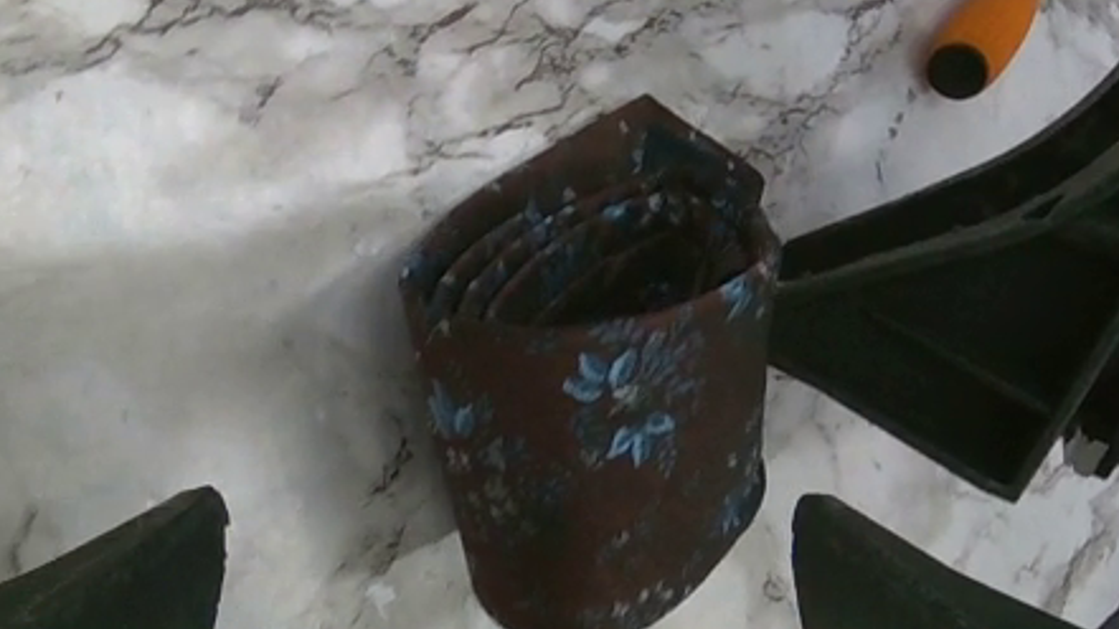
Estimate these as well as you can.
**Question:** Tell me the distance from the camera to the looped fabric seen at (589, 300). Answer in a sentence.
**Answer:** The looped fabric seen at (589, 300) appears at a camera distance of 21.5 cm.

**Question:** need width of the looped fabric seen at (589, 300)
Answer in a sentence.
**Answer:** The span of the looped fabric seen at (589, 300) from edge to edge is 6.8 cm.

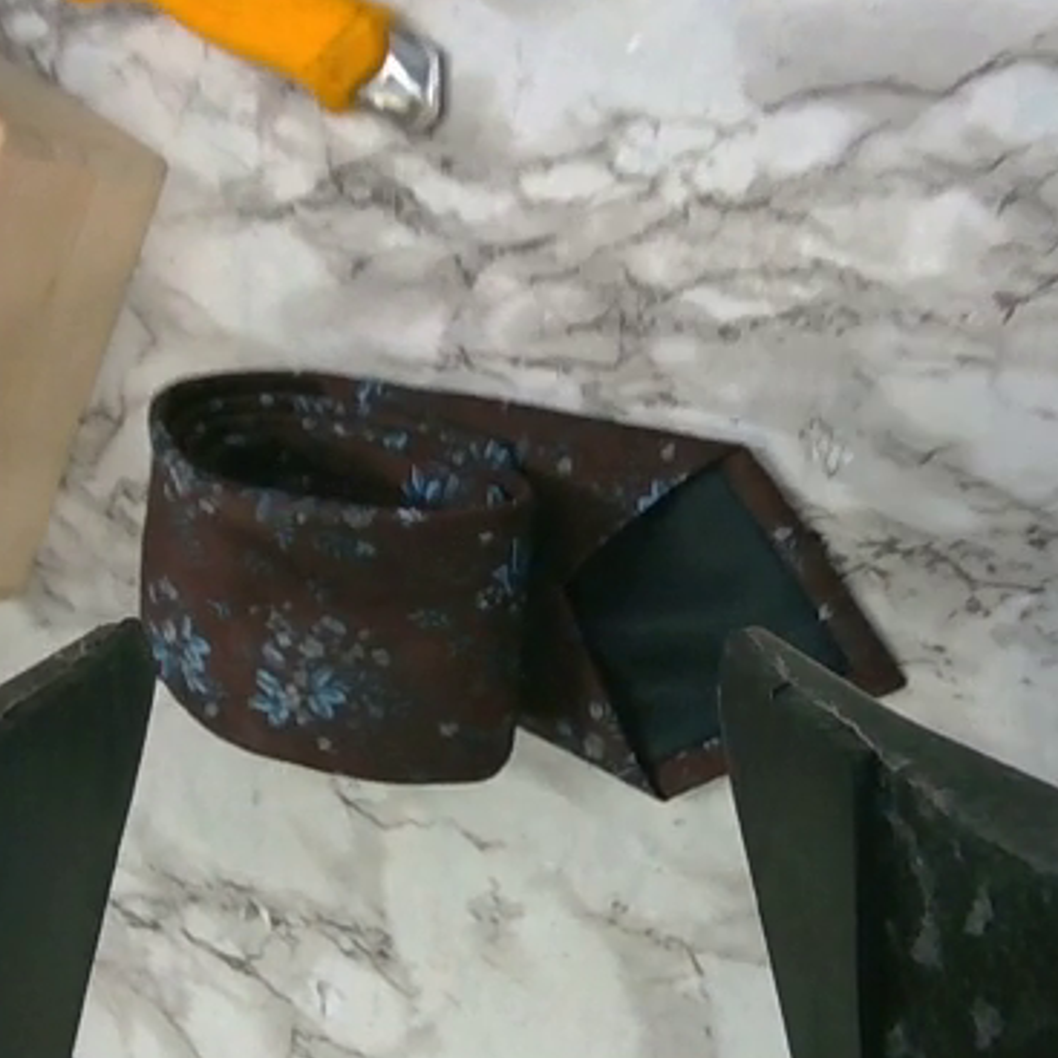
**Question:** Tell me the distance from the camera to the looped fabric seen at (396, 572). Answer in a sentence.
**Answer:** The looped fabric seen at (396, 572) appears at a camera distance of 22.2 cm.

